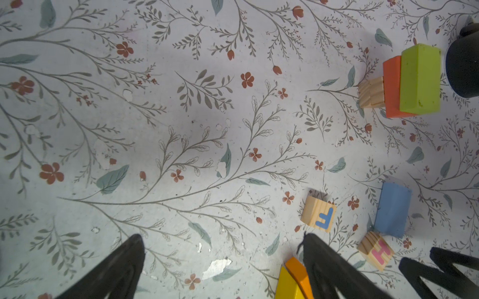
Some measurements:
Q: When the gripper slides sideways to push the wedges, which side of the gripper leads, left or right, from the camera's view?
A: right
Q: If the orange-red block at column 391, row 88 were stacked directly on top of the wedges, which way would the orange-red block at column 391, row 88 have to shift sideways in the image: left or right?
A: left
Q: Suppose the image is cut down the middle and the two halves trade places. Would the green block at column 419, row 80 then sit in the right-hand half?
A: no
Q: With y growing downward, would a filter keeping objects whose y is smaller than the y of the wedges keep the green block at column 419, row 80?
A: yes
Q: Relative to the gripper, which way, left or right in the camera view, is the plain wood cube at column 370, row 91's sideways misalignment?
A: right
